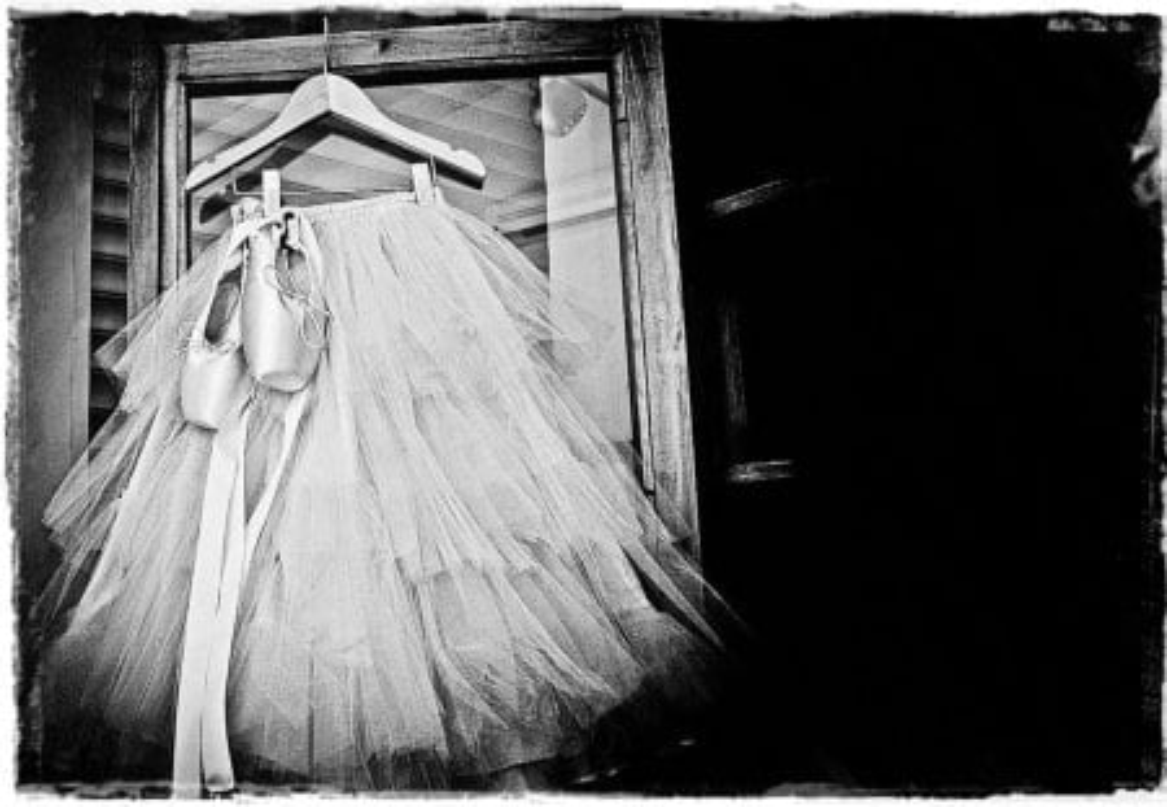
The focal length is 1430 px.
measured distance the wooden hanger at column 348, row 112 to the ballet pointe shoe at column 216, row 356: 0.4 meters
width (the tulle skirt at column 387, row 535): 0.9 meters
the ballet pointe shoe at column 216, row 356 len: 0.2 meters
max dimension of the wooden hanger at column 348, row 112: 0.4 meters
